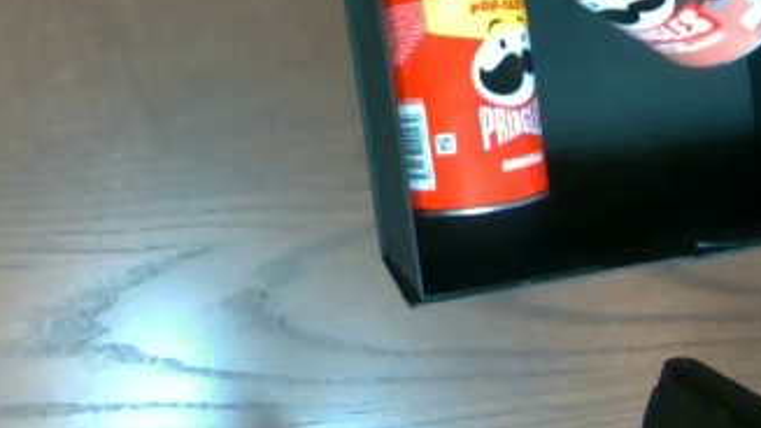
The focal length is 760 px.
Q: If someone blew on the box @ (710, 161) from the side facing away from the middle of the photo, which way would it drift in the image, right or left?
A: left
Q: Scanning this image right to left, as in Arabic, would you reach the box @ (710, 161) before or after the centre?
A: before
